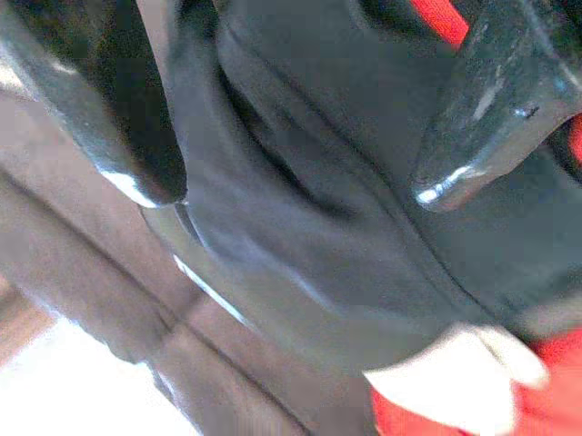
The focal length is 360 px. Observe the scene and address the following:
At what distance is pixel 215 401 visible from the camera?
2.764 ft

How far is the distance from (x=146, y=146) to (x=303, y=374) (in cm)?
86.4

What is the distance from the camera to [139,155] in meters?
0.07

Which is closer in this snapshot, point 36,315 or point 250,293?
point 250,293

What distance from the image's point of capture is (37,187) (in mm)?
832

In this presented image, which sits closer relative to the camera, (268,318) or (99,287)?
(268,318)

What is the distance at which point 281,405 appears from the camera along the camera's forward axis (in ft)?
2.76

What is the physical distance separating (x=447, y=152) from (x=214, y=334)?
0.87m

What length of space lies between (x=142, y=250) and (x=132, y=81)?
873 mm

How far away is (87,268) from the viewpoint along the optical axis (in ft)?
2.78

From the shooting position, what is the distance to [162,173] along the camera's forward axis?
8.2cm

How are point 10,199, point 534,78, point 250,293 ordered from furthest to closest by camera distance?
point 10,199
point 250,293
point 534,78

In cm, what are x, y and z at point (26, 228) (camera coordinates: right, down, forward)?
(-61.9, 1.4, 82.6)

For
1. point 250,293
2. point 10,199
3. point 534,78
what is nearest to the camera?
point 534,78

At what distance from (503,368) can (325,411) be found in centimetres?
50.3

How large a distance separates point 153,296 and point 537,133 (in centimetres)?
92.2

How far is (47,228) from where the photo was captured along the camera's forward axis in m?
0.84

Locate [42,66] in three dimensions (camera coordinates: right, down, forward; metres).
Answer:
(-0.038, -0.024, 0.054)

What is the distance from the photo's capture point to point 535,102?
5.7 cm

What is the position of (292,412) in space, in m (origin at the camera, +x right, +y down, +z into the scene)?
(0.001, 0.449, 0.837)

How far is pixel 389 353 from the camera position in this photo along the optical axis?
32.0 centimetres

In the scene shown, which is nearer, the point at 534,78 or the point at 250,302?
the point at 534,78

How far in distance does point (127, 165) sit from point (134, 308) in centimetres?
89.4
